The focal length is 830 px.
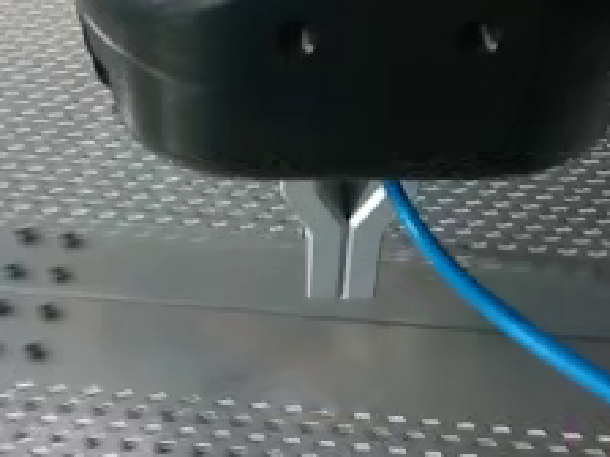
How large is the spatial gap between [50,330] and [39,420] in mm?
62

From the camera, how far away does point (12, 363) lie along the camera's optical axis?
0.494m

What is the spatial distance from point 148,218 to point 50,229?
67mm

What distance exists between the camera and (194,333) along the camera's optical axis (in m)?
0.515

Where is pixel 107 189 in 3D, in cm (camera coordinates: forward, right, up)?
(59.5, -14.3, 2.9)

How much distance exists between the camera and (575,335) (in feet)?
1.727

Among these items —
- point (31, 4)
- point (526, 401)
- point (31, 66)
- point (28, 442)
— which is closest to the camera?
point (28, 442)

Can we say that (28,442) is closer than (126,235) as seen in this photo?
Yes

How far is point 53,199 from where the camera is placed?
0.585 metres

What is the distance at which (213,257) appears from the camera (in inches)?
21.92

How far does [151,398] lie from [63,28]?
1.242 ft

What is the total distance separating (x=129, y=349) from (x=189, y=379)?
0.144 feet

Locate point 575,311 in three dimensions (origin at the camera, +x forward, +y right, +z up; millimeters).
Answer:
(539, 174, -54)

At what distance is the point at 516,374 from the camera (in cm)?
50.6

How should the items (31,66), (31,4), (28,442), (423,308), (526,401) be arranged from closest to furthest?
(28,442)
(526,401)
(423,308)
(31,66)
(31,4)

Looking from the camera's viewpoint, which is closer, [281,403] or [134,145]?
[281,403]

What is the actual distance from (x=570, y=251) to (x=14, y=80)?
45.0cm

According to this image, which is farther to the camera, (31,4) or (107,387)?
(31,4)

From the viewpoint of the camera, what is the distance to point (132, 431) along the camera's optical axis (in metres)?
0.469

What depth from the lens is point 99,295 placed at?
0.532 meters

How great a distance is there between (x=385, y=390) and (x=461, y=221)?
15.2 centimetres

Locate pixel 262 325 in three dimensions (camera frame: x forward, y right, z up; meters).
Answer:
(0.521, -0.027, -0.061)

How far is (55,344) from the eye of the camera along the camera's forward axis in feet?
1.657
